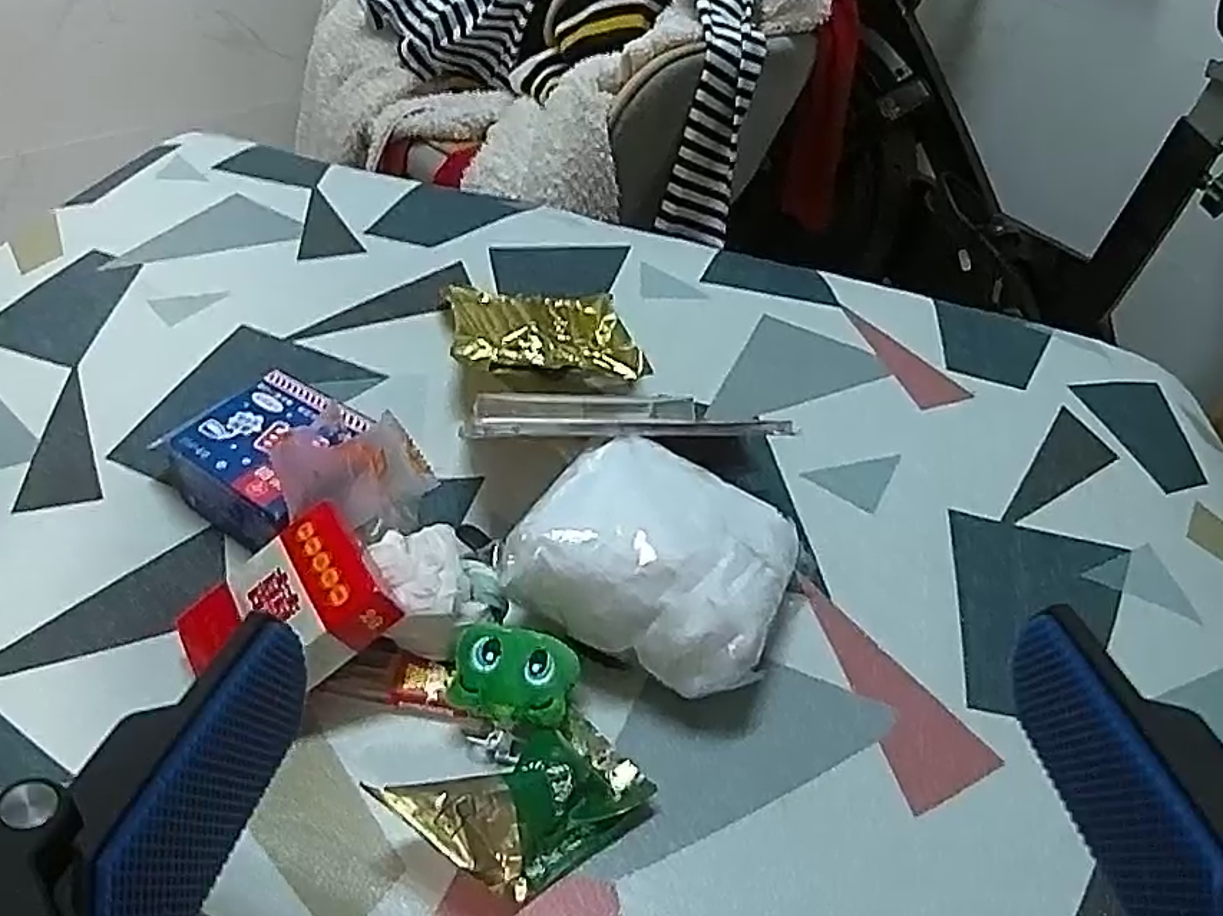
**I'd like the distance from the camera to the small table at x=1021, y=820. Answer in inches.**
About 12.3 in from the camera.

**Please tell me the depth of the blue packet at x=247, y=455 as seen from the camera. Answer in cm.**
It's roughly 38.1 cm from the lens.

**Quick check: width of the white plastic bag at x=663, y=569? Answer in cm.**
Around 10.9 cm across.

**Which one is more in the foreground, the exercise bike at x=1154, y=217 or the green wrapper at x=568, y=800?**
The green wrapper is in front.

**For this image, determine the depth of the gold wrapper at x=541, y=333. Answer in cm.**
The depth is 52.5 cm.

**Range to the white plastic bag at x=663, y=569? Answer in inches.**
Close to 13.3 in.

